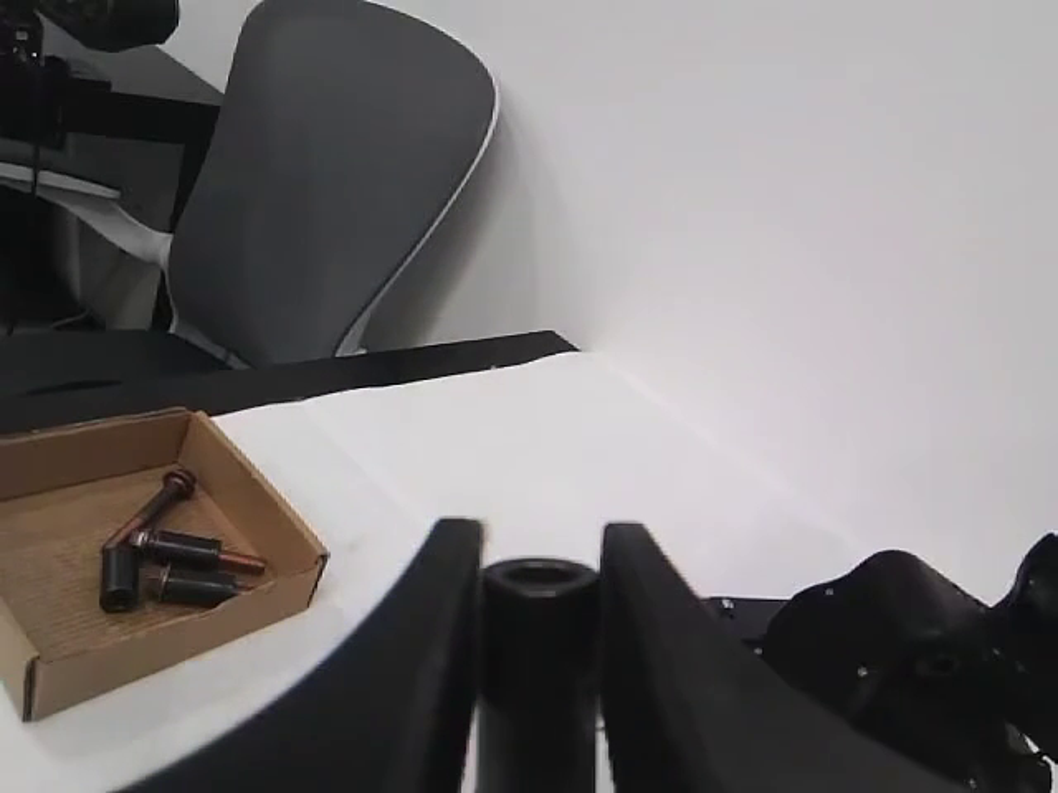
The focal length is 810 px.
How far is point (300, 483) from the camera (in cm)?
56.9
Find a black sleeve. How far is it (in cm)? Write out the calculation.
Location: (538, 663)
Opposite edges: (481, 674), (597, 677)
Apparent span = √((597 − 481)² + (677 − 674)²) = 116 px
Actual span ≈ 1.5 cm
Depth = focal length × actual span / apparent span = 810 × 1.5 / 116 = 10.5 cm
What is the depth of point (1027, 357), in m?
0.653
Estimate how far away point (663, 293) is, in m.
0.877
